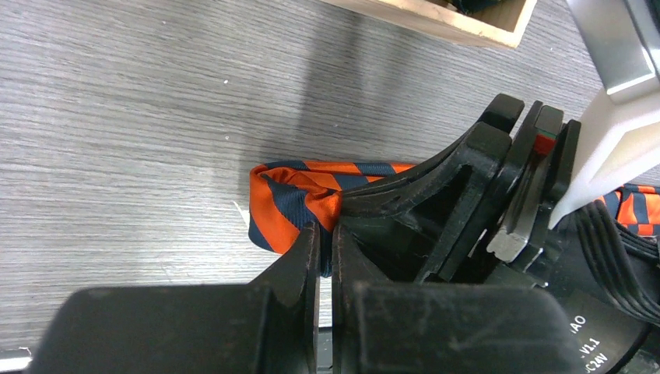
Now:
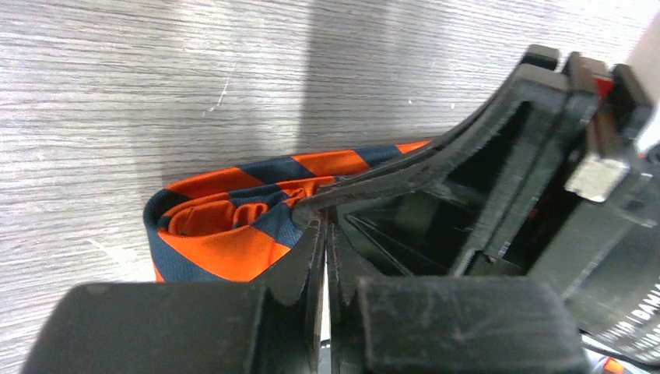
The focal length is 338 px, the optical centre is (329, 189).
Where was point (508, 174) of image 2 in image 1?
moved
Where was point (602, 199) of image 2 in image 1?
moved
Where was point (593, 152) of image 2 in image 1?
moved
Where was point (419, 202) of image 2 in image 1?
moved
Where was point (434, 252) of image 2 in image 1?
moved
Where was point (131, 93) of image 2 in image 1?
[291, 107]
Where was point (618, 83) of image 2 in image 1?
moved
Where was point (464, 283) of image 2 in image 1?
on the gripper
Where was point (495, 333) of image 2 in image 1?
on the gripper
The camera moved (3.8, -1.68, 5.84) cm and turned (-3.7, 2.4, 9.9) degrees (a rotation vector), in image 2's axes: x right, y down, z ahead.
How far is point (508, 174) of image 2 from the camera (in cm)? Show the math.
Match in image 1: it moved, so can't triangulate
Depth ≈ 8.4 cm
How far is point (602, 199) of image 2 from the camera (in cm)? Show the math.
Match in image 1: it moved, so can't triangulate
Depth ≈ 6.6 cm
